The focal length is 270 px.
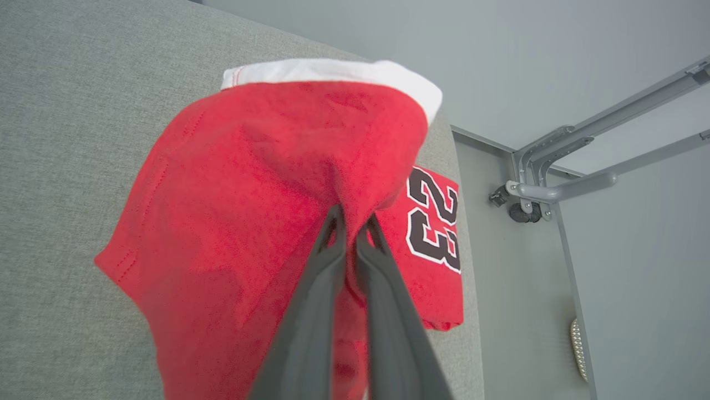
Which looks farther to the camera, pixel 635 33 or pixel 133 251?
pixel 635 33

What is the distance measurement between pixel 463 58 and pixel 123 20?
0.58 metres

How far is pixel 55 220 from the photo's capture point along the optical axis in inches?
6.22

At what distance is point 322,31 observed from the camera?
556mm

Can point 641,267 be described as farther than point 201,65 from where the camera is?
Yes

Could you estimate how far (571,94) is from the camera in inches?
24.96

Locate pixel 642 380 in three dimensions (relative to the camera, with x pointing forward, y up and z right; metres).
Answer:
(0.497, -0.374, 0.585)

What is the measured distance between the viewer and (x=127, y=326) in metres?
0.15

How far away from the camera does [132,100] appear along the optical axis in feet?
0.66

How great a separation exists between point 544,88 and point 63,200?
2.711 feet

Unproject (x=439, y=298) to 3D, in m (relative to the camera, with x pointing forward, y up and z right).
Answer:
(0.218, -0.083, 0.070)

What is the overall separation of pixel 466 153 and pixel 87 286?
0.85 m

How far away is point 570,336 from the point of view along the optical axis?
753 millimetres

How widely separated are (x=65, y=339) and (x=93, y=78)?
182 mm

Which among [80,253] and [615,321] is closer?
[80,253]

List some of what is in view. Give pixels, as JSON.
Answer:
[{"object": "red garment", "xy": [267, 184]}]

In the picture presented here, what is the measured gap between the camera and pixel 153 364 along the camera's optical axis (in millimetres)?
154

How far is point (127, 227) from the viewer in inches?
6.45
